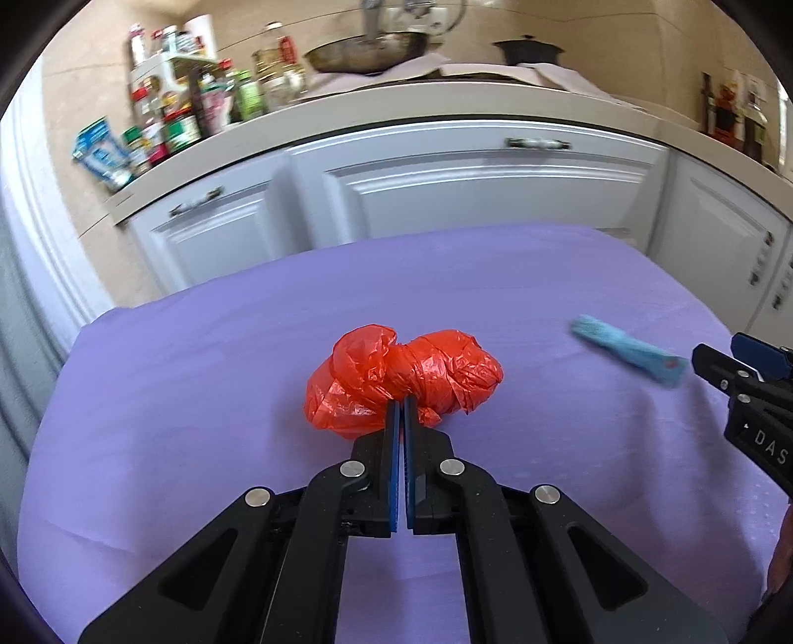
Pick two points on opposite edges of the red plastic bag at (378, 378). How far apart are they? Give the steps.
Actual size ≈ 8.6 cm
Edge pixels: (306, 389), (496, 361)
Size in pixels = √((496 - 306)² + (389 - 361)²) = 192 px
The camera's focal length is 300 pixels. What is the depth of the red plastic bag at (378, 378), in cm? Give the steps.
Distance = focal length × actual size / size in pixels = 300 × 8.6 / 192 = 13.4 cm
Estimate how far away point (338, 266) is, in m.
0.28
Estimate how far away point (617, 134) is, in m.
0.40
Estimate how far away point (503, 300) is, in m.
0.22
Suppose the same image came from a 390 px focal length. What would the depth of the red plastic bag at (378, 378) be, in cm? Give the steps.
Distance = focal length × actual size / size in pixels = 390 × 8.6 / 192 = 17.5 cm
